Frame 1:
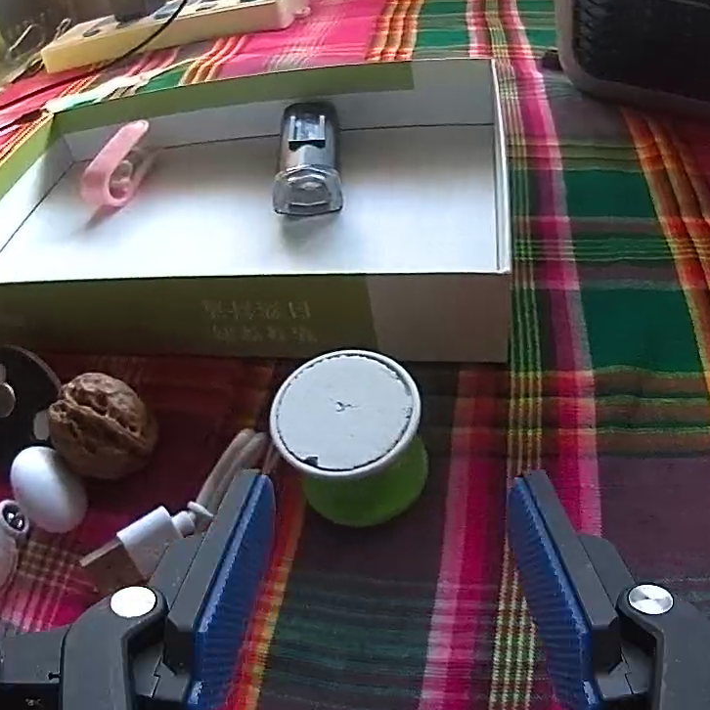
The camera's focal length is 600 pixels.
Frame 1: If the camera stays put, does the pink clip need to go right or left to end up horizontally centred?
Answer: right
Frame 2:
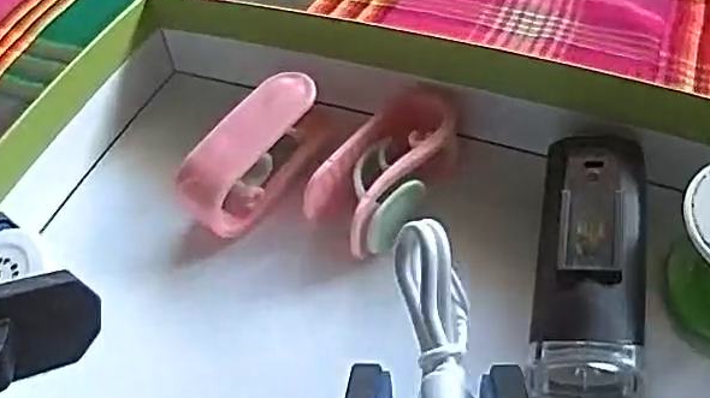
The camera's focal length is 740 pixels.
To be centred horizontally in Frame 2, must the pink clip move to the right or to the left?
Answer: right
